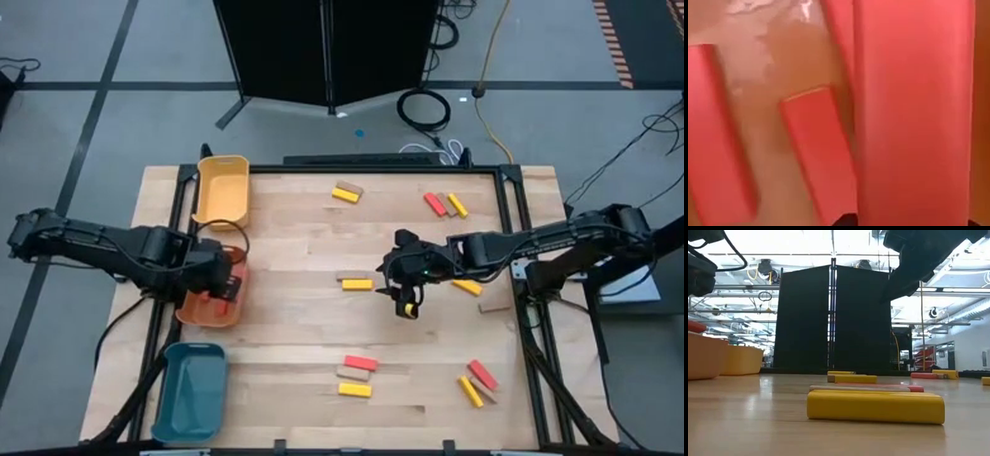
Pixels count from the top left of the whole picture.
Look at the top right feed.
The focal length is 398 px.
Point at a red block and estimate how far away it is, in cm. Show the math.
Location: (914, 155)
Opposite edges: (856, 164), (969, 164)
Size in the image = 969 - 856 = 113 px
Real size ~ 2.4 cm
Depth = focal length * real size / size in the image = 398 * 2.4 / 113 = 8.5 cm
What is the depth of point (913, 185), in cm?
8.3
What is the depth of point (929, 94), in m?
0.080
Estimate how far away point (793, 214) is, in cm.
19.4
